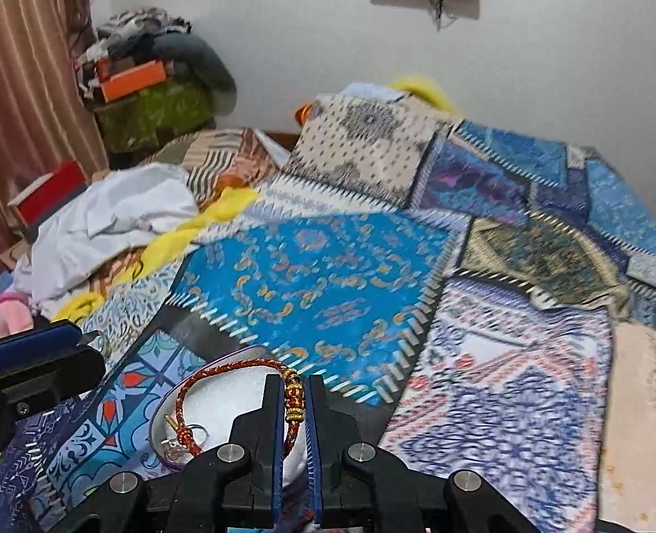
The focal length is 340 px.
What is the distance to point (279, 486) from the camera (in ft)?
0.219

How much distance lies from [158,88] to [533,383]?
1592 millimetres

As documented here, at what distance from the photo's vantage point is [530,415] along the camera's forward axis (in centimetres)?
16.1

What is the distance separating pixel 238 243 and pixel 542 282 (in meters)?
0.327

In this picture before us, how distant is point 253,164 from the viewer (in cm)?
93.6

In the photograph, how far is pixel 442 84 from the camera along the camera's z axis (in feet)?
3.862

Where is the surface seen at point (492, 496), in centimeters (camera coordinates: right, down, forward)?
(3.9, 5.0, 5.7)

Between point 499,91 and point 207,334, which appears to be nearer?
point 207,334

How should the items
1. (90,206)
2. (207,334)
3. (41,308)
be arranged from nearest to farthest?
(207,334), (41,308), (90,206)

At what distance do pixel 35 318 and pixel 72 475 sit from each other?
494 mm

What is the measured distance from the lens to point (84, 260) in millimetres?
558

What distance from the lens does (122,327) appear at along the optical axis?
290 mm

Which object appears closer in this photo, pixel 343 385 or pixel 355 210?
pixel 343 385

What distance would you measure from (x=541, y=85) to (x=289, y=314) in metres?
1.352

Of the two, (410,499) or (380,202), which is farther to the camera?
(380,202)

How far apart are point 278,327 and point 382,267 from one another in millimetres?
112

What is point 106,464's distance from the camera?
0.170 metres

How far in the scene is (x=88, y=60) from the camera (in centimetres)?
119.6

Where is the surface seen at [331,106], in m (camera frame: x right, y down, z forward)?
(0.012, -0.294, 0.580)

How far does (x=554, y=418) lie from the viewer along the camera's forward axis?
0.516ft

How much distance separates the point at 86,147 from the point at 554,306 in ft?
6.243

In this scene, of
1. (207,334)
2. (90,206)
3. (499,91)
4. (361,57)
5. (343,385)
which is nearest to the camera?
(343,385)

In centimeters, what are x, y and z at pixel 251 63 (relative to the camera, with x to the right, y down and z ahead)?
(-32.9, -97.8, 139.5)
